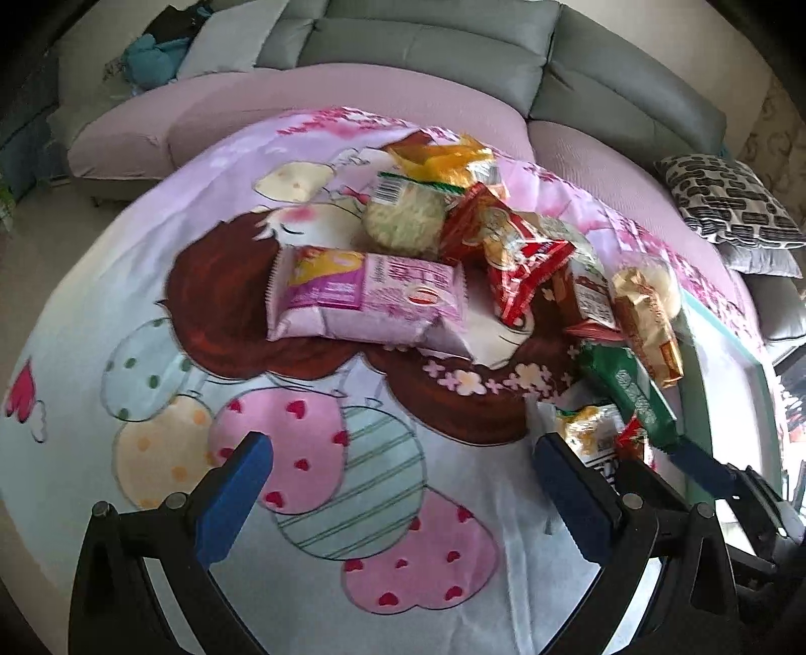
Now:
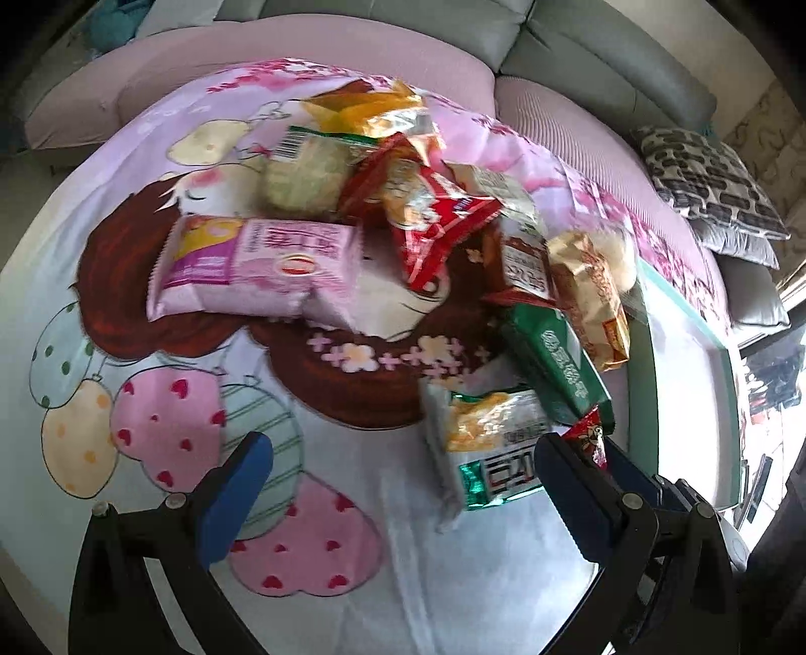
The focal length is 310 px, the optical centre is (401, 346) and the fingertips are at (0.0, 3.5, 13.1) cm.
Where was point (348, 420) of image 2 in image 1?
[464, 438]
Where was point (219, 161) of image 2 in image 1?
[310, 200]
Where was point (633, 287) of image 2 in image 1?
[679, 314]
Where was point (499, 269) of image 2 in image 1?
[575, 305]
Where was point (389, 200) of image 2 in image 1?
[488, 243]
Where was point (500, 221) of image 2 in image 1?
[569, 262]
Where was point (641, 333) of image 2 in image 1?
[688, 353]
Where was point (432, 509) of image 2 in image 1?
[537, 518]
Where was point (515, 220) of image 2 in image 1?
[579, 261]
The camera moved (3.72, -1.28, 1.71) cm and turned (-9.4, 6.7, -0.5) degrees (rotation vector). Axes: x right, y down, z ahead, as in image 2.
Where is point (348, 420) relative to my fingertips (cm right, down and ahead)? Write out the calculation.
In image 1: (464, 438)
Lens distortion: small
Without the rotation = (464, 438) rotated by (9.4, -6.7, 0.5) degrees = (425, 384)
Disparity in x = 425 − 348 = 77 px
Pixels from centre = 425 − 401 = 24 px
Depth = (focal length × move right − pixels from centre × move ahead) / disparity = (310 × 3.72 − 24 × 1.71) / 77 = (1153.2 − 41.04) / 77 = 1112.16 / 77 = 14.4 cm
Right of the camera ≈ -2.6 cm
Down from the camera ≈ 3.6 cm
Offset = (right, down, depth) − fingertips = (-2.6, 3.6, 14.4) − (0.0, 3.5, 13.1) = (-2.6, 0.1, 1.3) cm
Between the fingers? maybe
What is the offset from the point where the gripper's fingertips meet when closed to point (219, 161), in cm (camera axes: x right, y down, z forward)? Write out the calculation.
In image 1: (310, 200)
Lens distortion: too large to triangulate
Estimated depth ≈ 15.9 cm
Right of the camera ≈ -12.6 cm
Down from the camera ≈ -12.8 cm
Offset = (right, down, depth) − fingertips = (-12.6, -12.8, 15.9) − (0.0, 3.5, 13.1) = (-12.6, -16.3, 2.8) cm
Between the fingers? no
